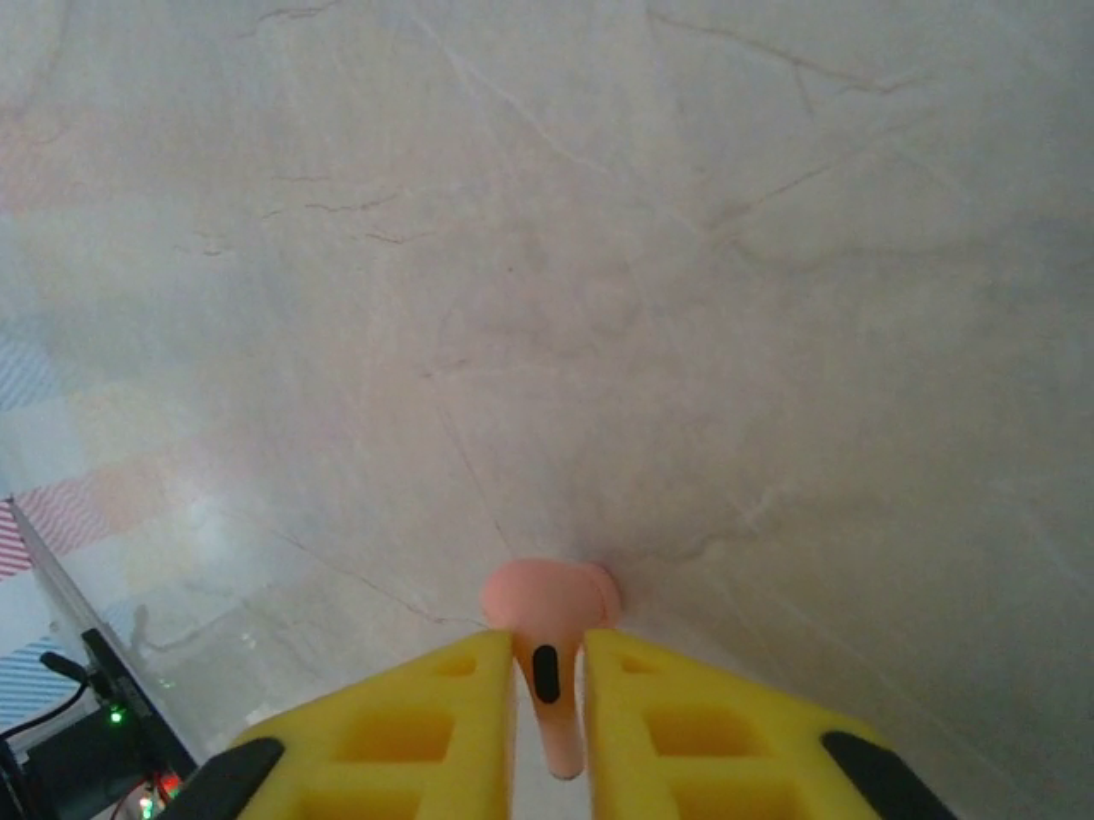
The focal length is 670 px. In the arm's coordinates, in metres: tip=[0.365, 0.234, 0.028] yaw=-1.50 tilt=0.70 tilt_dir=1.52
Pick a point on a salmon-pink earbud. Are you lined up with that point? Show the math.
Salmon-pink earbud: at (547, 602)
Where the gripper would land if lowered straight down: (557, 658)
Offset right in the picture ~ -0.004 m
Offset up in the picture ~ 0.005 m
Picture right, in the arm's axes = (cos(yaw), sin(yaw)) = (cos(-1.50), sin(-1.50)) = (0.071, -0.997)
Picture up, in the arm's axes = (-sin(yaw), cos(yaw)) = (0.997, 0.071)
Move = offset right * picture right + offset up * picture up = -0.004 * (0.071, -0.997) + 0.005 * (0.997, 0.071) = (0.005, 0.004) m
Goal = tip + move = (0.365, 0.234) + (0.005, 0.004) = (0.370, 0.238) m
Distance to move = sqrt(0.005**2 + 0.004**2) = 0.006 m
Lined up (within 0.02 m)? 0.006 < 0.02, so yes
